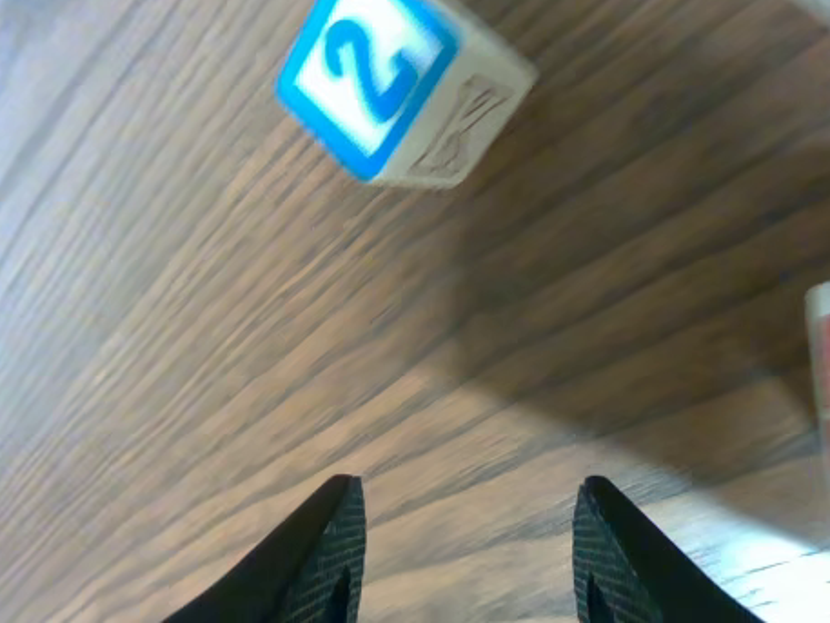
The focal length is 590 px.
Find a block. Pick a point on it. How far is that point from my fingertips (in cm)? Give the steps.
Where the fingertips would meet: pixel (458, 505), depth ≈ 9.5 cm
Block: pixel (405, 84), depth ≈ 9.7 cm
Ahead = object depth − fingertip depth = 9.7 − 9.5 = 0.2 cm
Right of the fingertips ≈ -0.9 cm
Down from the fingertips ≈ -6.9 cm
Distance = √(ahead² + right² + down²) = √(0.2² + (-0.9)² + (-6.9)²) = 7.0 cm
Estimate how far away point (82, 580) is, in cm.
23.7
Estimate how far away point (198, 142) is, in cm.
17.0
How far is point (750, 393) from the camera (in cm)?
10.5
